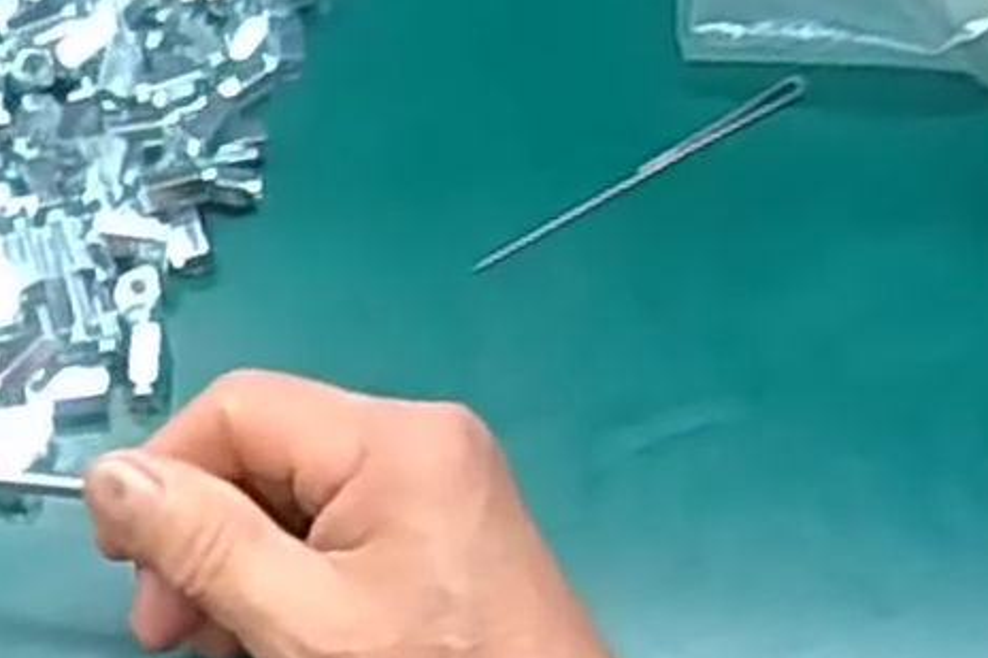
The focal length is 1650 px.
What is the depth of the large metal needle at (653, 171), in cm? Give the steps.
Edges: (475, 269), (805, 81)
Actual span: about 11.3 cm
Span in pixels = sqrt((805 - 475)^2 + (269 - 81)^2) = 380 px
Distance from the camera = focal length * actual span / span in pixels = 1650 * 11.3 / 380 = 49.1 cm
